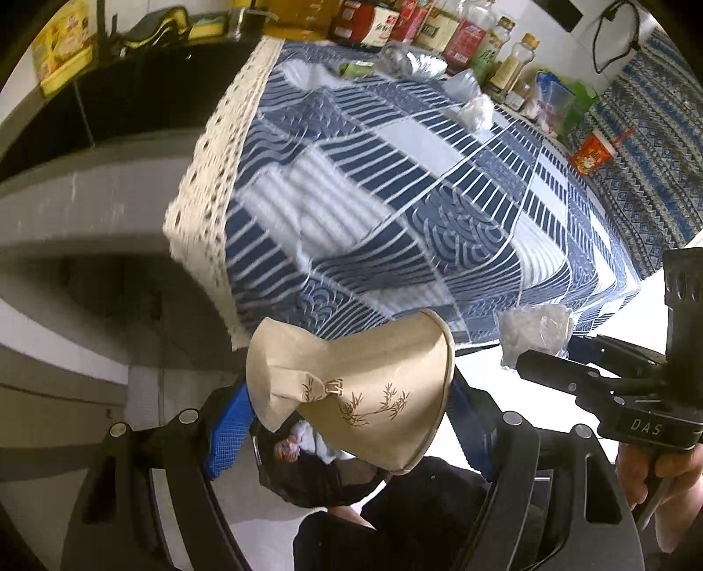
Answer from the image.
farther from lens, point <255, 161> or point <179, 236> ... Point <255, 161>
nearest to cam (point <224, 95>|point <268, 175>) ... Point <268, 175>
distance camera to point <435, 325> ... 10.6 centimetres
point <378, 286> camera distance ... 21.4 centimetres
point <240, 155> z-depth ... 14.6 centimetres
